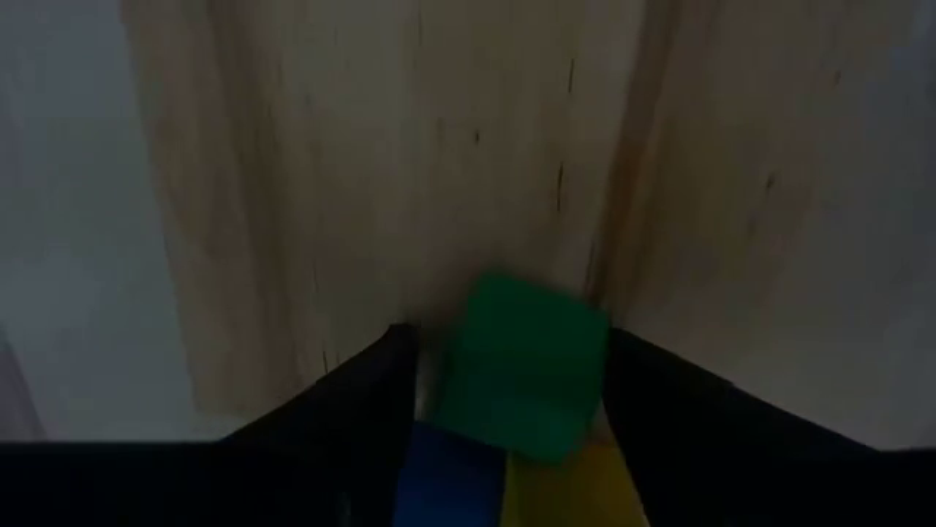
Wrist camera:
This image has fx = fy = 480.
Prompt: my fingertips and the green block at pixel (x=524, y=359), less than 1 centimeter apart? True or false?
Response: false

